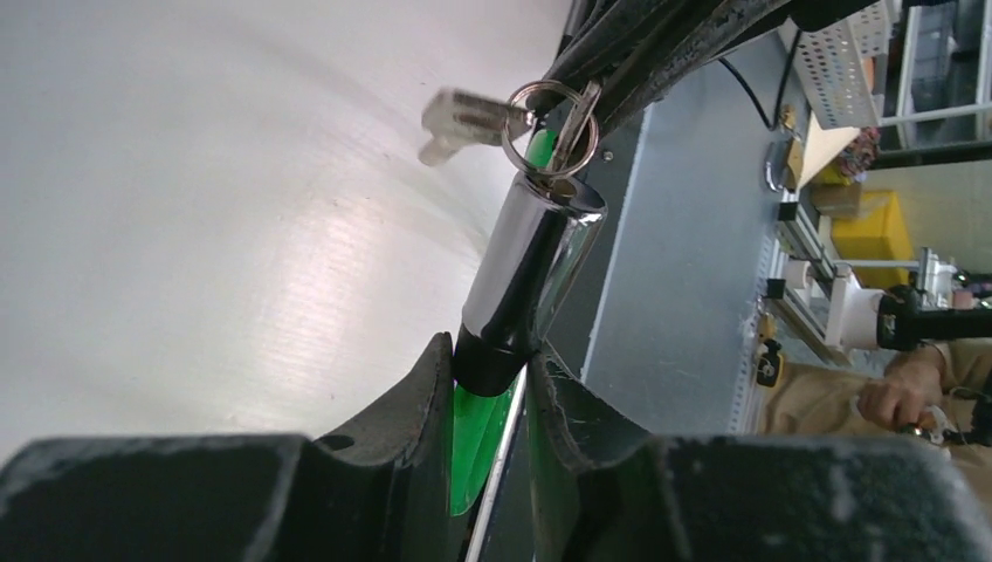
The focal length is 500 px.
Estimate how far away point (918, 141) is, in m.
3.351
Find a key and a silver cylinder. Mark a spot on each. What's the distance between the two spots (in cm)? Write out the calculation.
Key: at (463, 117), depth ≈ 9.1 cm
Silver cylinder: at (552, 213), depth ≈ 10.0 cm
Offset in the image plane ≈ 2.3 cm
Depth offset = 10.0 - 9.1 = 0.9 cm
Distance = sqrt(offset in the image plane^2 + depth offset^2) = sqrt(2.3^2 + 0.9^2) = 2.5 cm
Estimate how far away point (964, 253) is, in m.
3.428
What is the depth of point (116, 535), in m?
0.031
